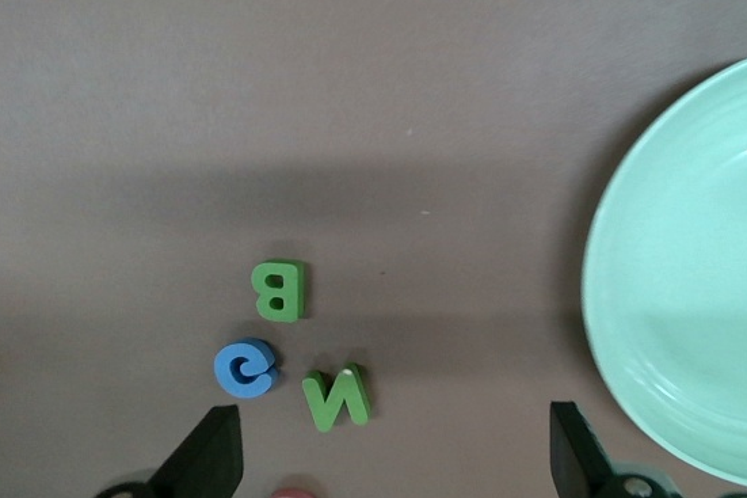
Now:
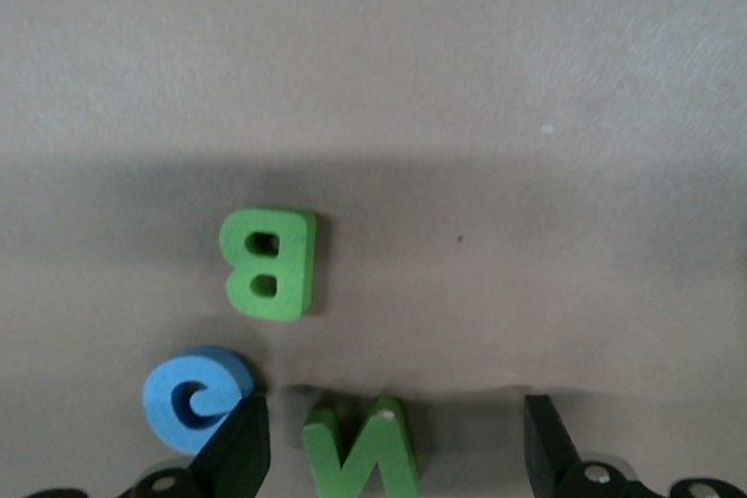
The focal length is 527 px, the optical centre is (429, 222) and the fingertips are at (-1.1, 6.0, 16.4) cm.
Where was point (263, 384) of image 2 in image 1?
[280, 358]
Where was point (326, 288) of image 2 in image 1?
[311, 303]
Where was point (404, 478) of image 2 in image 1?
[360, 407]
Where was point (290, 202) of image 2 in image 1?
[288, 256]
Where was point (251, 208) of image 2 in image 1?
[267, 262]
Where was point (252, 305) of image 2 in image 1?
[271, 314]
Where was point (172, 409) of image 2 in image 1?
[230, 372]
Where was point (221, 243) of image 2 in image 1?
[252, 281]
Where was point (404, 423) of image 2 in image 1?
[358, 375]
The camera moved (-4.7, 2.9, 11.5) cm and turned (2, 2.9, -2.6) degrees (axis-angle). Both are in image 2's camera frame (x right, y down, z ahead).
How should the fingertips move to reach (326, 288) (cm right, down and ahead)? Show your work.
In image 1: (311, 303)
Lens distortion: small
With the camera's turn undone = (311, 303) rotated by (-2, -2.9, 2.6) degrees = (278, 317)
Disparity in x = 278 - 326 = -48 px
Pixels from centre = 278 - 429 = -151 px
Depth = (focal length * move right - pixels from centre * move ahead) / disparity = (527 * (-4.7) - (-151) * 11.5) / (-48) = (-2476.9 - (-1736.5)) / (-48) = -740.4 / (-48) = 15.4 cm
Right of the camera = (x - centre x) * depth / focal length = (326 - 429) * 15.4 / 527 = -3.0 cm
Down from the camera = (y - centre y) * depth / focal length = (288 - 222) * 15.4 / 527 = 1.9 cm
Offset = (right, down, depth) - fingertips = (-3.0, 1.9, 15.4) - (-1.1, 6.0, 16.4) = (-1.9, -4.1, -1.0) cm
Would closing now pinch that exact spot? no
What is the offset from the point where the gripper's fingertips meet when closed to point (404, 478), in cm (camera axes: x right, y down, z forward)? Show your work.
In image 1: (360, 407)
Lens distortion: small
With the camera's turn undone = (360, 407) rotated by (-2, -2.9, 2.6) degrees = (323, 426)
Disparity in x = 323 - 404 = -81 px
Pixels from centre = 323 - 429 = -106 px
Depth = (focal length * move right - pixels from centre * move ahead) / disparity = (527 * (-4.7) - (-106) * 11.5) / (-81) = (-2476.9 - (-1219)) / (-81) = -1257.9 / (-81) = 15.5 cm
Right of the camera = (x - centre x) * depth / focal length = (404 - 429) * 15.5 / 527 = -0.7 cm
Down from the camera = (y - centre y) * depth / focal length = (478 - 222) * 15.5 / 527 = 7.5 cm
Offset = (right, down, depth) - fingertips = (-0.7, 7.5, 15.5) - (-1.1, 6.0, 16.4) = (0.4, 1.5, -0.9) cm
Would closing now pinch that exact spot? maybe
